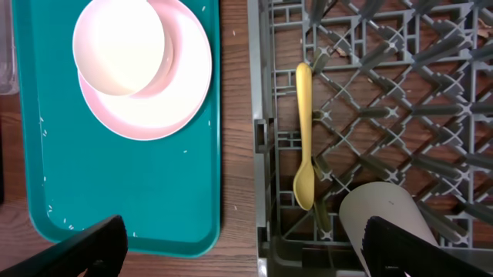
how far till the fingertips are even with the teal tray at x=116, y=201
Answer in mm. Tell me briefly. 217 millimetres from the fingertips.
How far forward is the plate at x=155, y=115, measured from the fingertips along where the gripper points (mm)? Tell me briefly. 244 millimetres in the pointing direction.
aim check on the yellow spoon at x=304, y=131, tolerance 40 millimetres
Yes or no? no
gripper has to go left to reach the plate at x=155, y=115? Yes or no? yes
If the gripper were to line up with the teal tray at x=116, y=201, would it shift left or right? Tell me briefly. Looks like left.
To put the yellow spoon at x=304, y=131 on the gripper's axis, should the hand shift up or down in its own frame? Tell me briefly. Shift down.
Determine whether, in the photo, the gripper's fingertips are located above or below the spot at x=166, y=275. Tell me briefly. In the photo, the gripper's fingertips are above the spot at x=166, y=275.
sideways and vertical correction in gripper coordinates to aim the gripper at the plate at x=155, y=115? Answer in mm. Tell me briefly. It's 121 millimetres to the left and 41 millimetres down.
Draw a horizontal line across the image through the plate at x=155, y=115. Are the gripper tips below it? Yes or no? Yes.
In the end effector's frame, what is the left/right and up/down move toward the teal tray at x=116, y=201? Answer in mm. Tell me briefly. Move 187 millimetres to the left and 164 millimetres down.
